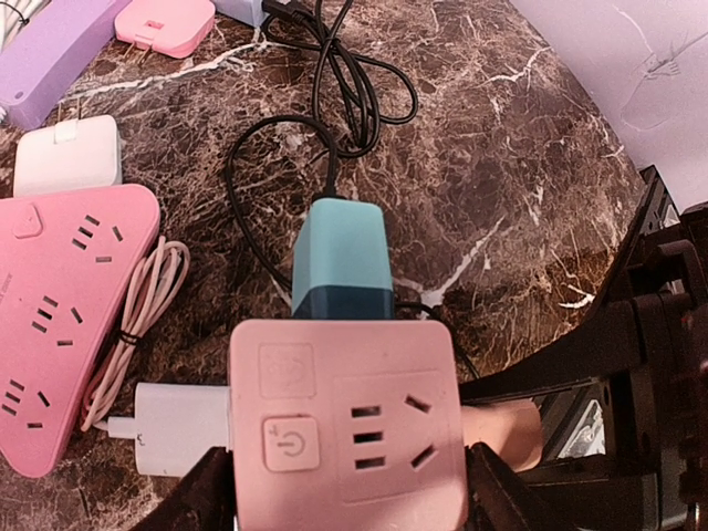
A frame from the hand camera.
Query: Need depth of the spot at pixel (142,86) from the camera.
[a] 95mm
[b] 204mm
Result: [b]
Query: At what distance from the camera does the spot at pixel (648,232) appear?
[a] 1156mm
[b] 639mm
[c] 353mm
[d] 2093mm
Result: [c]
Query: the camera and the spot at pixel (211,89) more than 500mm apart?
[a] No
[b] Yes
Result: [a]
